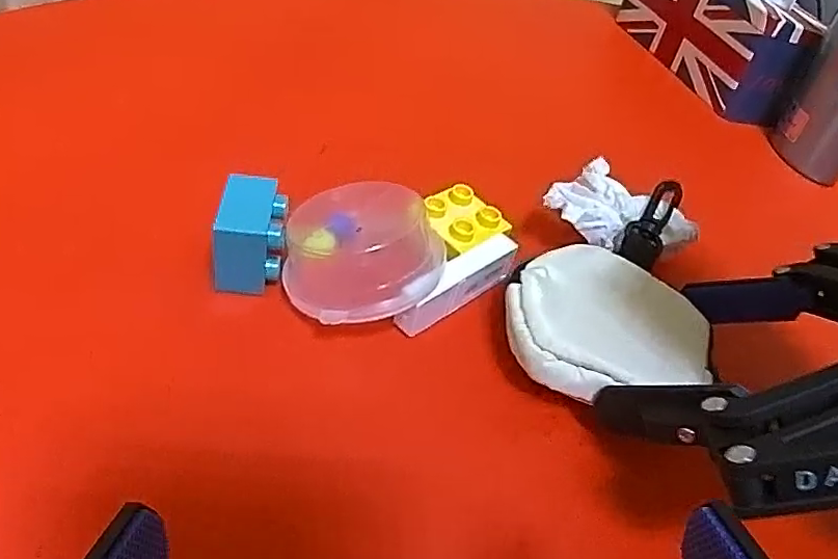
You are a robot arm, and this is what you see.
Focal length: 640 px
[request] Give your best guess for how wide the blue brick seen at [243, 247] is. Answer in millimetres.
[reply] 26 mm, roughly.
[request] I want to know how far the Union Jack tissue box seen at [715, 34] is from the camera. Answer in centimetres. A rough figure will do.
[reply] Close to 41 cm.
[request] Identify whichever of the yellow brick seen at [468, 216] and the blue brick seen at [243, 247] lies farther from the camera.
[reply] The yellow brick, by depth.
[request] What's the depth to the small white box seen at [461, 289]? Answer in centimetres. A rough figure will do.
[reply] Close to 24 cm.
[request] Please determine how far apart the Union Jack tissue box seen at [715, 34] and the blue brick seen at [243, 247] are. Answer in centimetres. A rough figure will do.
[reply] It comes to 40 cm.
